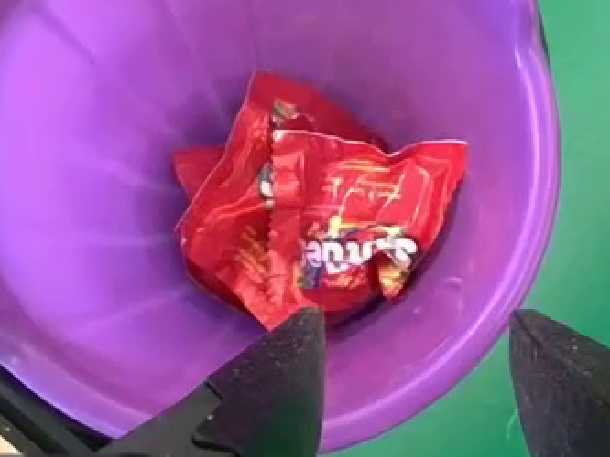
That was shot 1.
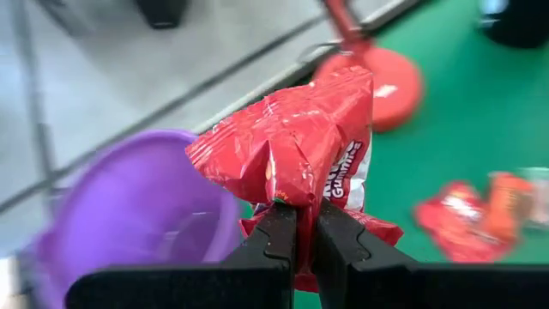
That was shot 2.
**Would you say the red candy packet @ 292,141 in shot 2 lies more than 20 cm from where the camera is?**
no

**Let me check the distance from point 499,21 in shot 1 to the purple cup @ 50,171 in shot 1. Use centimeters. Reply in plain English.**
Around 14.7 cm, point to point.

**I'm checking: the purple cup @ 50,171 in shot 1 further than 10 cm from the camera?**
yes

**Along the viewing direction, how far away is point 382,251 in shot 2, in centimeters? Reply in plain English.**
Its depth is about 6.3 cm.

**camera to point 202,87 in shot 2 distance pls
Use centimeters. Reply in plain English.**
It's 173.2 cm away.

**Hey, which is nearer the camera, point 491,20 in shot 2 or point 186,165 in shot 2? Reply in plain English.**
Point 186,165 in shot 2, I think.

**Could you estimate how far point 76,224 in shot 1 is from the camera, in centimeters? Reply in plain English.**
Depth: 21.4 cm.

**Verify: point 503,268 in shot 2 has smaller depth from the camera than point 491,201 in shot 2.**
yes

